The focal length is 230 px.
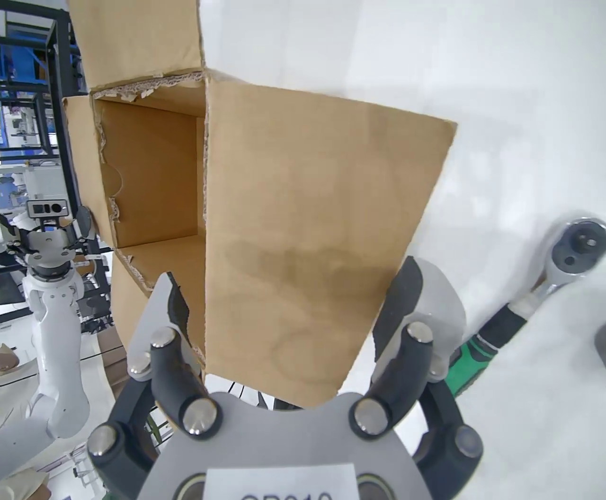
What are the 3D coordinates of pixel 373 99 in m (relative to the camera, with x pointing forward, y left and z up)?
(0.206, -0.071, 0.139)

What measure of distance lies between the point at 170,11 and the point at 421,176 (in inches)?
6.18

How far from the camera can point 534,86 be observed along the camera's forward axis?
13.4cm

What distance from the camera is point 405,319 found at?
3.06 inches

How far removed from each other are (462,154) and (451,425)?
0.618 feet

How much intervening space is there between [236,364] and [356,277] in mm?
126

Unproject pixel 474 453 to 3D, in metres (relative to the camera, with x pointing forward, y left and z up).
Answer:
(0.057, -0.048, -0.055)

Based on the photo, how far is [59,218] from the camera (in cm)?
42.1

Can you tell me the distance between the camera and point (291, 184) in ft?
0.386

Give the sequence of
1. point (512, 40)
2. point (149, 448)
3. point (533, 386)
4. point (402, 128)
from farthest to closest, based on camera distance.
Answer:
point (533, 386), point (512, 40), point (402, 128), point (149, 448)

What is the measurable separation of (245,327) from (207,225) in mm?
78

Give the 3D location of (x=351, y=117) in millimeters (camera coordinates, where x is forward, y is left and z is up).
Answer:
(99, -24, 58)

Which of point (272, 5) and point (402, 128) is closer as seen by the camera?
point (402, 128)

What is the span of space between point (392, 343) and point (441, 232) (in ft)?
0.526

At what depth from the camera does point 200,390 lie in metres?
0.066

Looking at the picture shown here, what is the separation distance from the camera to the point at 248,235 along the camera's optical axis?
0.448ft

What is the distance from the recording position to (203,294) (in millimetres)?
306

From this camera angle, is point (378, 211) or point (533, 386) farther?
point (533, 386)

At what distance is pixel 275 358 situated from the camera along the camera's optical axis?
0.168 metres

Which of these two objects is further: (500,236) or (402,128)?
(500,236)

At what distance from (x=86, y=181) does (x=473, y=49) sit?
525 millimetres

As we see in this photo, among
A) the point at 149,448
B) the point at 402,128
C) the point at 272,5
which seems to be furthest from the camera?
the point at 272,5

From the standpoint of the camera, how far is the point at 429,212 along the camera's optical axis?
200 mm
